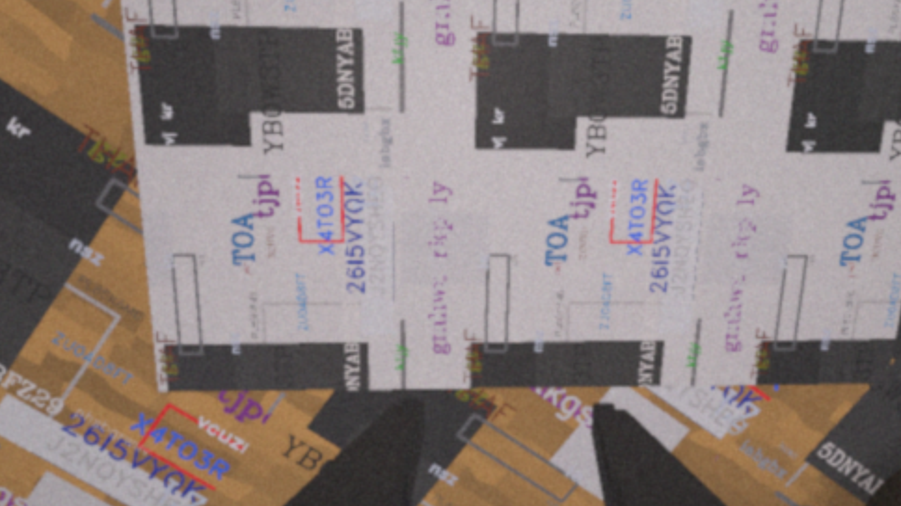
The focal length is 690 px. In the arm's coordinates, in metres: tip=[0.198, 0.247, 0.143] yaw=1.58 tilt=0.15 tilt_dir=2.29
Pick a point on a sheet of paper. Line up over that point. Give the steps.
Sheet of paper: pixel (531, 133)
Where the gripper would land: (474, 266)
Gap right in the image ≈ 0.022 m
Gap up in the image ≈ 0.051 m
Image right, in the arm's axes = (cos(yaw), sin(yaw)) = (cos(1.58), sin(1.58)) = (-0.009, 1.000)
Image up, in the arm's axes = (-sin(yaw), cos(yaw)) = (-1.000, -0.009)
Move = gap right · image right + gap up · image up = 0.022 · (-0.009, 1.000) + 0.051 · (-1.000, -0.009) = (-0.051, 0.022) m
Target = tip + move = (0.198, 0.247) + (-0.051, 0.022) = (0.147, 0.269) m
Distance to move = √((-0.051)² + 0.022²) = 0.056 m
Lined up before the move (within 0.02 m)? 0.056 ≥ 0.02, so no
